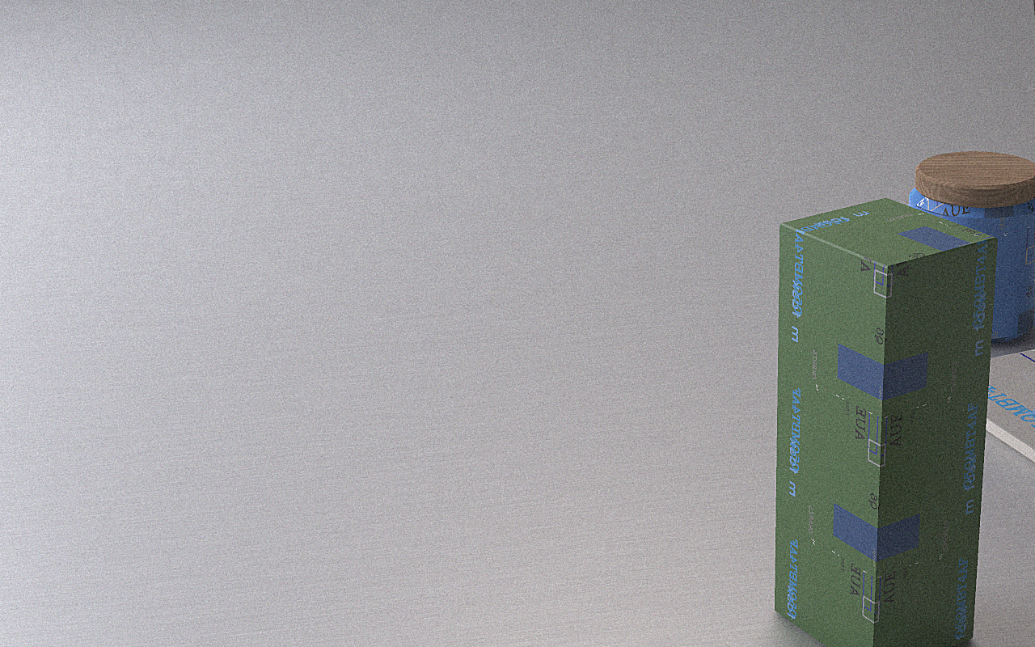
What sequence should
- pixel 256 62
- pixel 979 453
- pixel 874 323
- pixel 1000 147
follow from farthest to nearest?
pixel 256 62, pixel 1000 147, pixel 979 453, pixel 874 323

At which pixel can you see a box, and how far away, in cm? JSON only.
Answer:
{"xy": [881, 424], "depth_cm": 73.7}

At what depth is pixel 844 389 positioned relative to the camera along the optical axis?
75.4cm

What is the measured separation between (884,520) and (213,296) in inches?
25.96

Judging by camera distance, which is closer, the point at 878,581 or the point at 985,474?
the point at 878,581

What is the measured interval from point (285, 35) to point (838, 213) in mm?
1439

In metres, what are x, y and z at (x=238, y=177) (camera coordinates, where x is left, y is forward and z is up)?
(0.251, 1.563, 0.131)

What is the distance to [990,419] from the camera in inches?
39.61

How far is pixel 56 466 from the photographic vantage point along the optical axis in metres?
1.027

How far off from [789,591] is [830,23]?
1331 mm

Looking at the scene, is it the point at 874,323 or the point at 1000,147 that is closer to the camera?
the point at 874,323

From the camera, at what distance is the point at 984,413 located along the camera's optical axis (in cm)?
76.8

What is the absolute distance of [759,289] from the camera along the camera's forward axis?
1246 millimetres

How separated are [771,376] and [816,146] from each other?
1.711ft

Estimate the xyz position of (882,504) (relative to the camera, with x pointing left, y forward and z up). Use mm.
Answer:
(-158, 753, -78)

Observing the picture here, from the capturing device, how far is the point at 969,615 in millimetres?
805

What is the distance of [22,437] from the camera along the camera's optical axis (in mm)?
1067

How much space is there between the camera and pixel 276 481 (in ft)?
3.266
